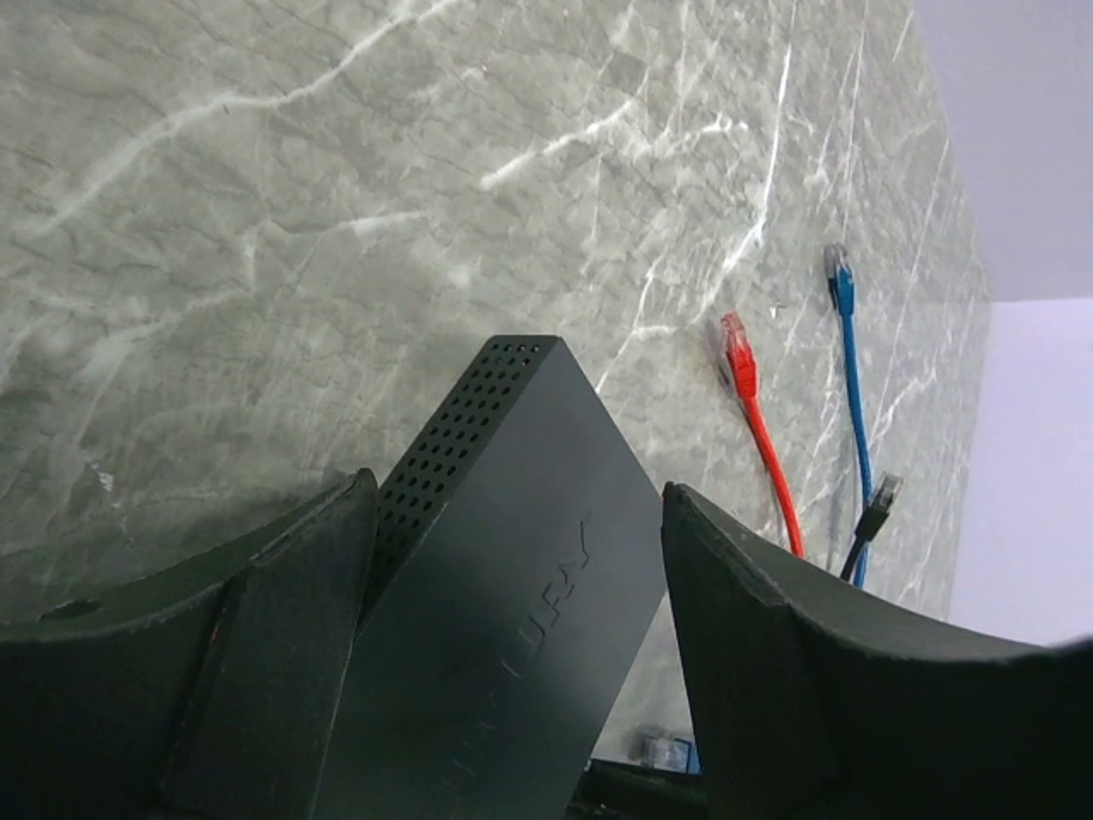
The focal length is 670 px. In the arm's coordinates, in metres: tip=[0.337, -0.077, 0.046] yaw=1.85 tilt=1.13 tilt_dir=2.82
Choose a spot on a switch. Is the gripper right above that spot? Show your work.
Switch: pixel (513, 581)
Spot straight below the gripper: (486, 489)
Offset right in the image ≈ 0.007 m
Offset up in the image ≈ -0.023 m
Image right, in the arm's axes = (cos(yaw), sin(yaw)) = (cos(1.85), sin(1.85)) = (-0.276, 0.961)
Image up, in the arm's axes = (-sin(yaw), cos(yaw)) = (-0.961, -0.276)
Move = offset right × image right + offset up × image up = 0.007 × (-0.276, 0.961) + (-0.023) × (-0.961, -0.276) = (0.020, 0.013) m
New position = tip + move = (0.337, -0.077) + (0.020, 0.013) = (0.357, -0.064) m
Length of the move = √(0.020² + 0.013²) = 0.024 m
Lined up (within 0.02 m)? 0.024 ≥ 0.02, so no
